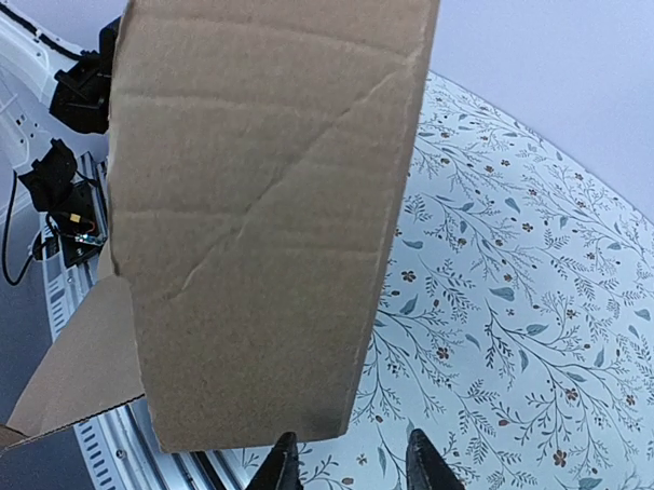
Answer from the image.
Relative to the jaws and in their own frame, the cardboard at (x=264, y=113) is 1.7 centimetres left, 8.4 centimetres up and 0.9 centimetres forward.
